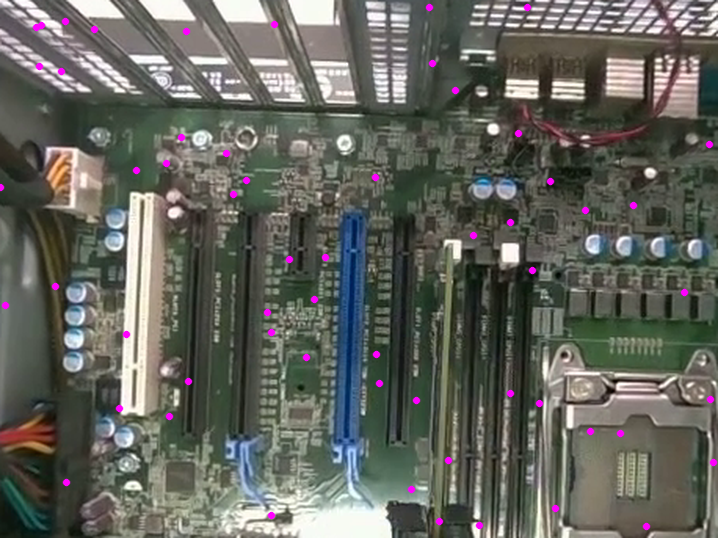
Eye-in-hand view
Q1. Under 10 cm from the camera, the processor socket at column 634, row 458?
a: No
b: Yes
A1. a

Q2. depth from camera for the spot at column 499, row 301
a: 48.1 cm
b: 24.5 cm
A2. b

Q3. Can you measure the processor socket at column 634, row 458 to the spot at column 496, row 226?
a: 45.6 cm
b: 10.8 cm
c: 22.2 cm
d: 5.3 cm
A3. b

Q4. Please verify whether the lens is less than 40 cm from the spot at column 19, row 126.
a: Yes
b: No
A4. a

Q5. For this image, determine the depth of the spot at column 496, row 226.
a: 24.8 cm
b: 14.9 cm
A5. a

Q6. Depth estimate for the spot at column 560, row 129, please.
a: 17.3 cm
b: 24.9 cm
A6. b

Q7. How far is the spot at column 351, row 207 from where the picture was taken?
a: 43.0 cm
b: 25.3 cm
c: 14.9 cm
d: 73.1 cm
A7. b

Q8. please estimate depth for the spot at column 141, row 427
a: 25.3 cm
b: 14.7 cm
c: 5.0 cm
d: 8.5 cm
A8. a

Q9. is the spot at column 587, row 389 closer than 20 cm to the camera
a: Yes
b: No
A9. b

